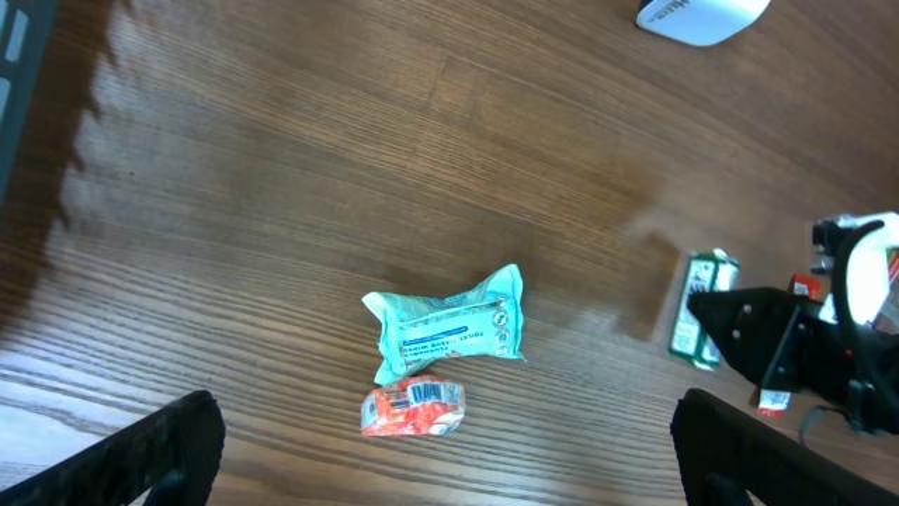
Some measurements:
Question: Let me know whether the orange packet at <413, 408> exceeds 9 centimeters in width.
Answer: No.

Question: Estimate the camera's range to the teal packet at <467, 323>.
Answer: Roughly 33.6 centimeters.

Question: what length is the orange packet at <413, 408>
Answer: Roughly 7.4 centimeters.

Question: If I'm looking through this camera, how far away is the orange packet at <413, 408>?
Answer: Roughly 32.9 centimeters.

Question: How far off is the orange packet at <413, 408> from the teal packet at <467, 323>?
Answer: Roughly 7.2 centimeters.

